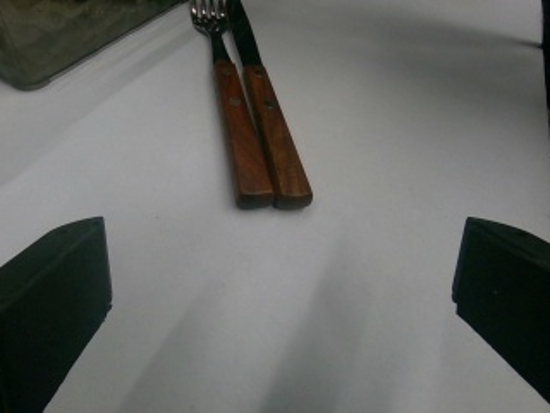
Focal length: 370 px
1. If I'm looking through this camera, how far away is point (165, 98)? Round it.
The camera is 0.20 meters from point (165, 98).
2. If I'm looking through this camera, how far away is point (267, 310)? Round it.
The camera is 0.14 meters from point (267, 310).
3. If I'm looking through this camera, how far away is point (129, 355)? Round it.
The camera is 0.12 meters from point (129, 355).
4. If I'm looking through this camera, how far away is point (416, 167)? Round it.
The camera is 0.20 meters from point (416, 167).
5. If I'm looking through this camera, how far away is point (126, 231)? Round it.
The camera is 0.14 meters from point (126, 231).
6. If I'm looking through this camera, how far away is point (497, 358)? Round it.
The camera is 0.14 meters from point (497, 358).
